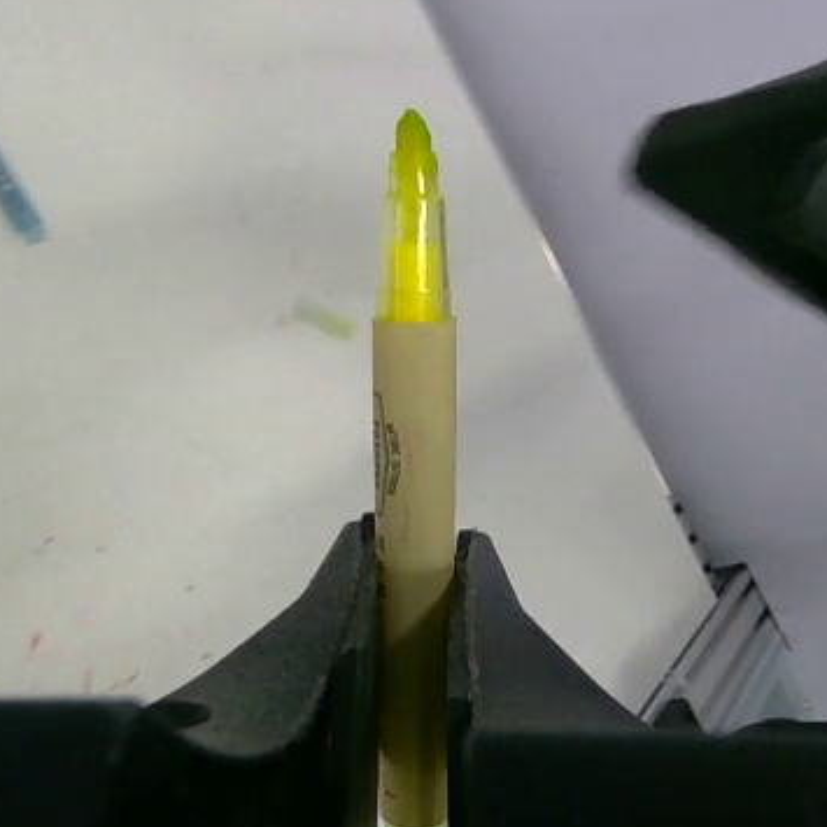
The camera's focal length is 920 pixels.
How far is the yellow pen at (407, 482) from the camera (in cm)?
11.6
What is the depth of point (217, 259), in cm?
49.3
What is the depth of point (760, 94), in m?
0.18
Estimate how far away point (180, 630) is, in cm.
41.0
